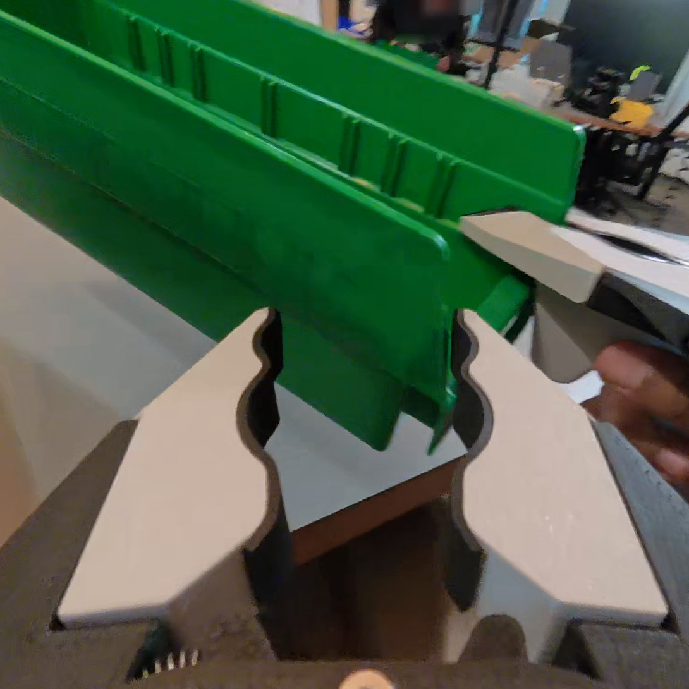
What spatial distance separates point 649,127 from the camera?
3.686 meters

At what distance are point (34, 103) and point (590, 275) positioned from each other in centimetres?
19.9

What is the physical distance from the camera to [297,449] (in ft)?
0.826

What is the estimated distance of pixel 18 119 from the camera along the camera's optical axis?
0.652 feet

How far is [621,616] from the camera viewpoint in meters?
0.059

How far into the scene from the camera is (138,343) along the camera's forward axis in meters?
0.295

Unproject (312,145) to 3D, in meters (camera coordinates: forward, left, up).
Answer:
(0.242, 0.014, 0.092)

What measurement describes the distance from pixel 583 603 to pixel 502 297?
13.8cm

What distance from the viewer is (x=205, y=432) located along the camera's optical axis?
0.090m

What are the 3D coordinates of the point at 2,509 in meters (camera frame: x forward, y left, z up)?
(0.196, 0.126, -0.062)

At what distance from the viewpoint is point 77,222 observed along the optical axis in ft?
0.733

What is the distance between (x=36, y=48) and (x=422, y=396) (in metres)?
0.159

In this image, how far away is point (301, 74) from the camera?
22.9 cm

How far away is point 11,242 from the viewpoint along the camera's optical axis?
0.353 m

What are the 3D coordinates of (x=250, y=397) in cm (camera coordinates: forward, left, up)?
(9.8, 1.8, -1.0)
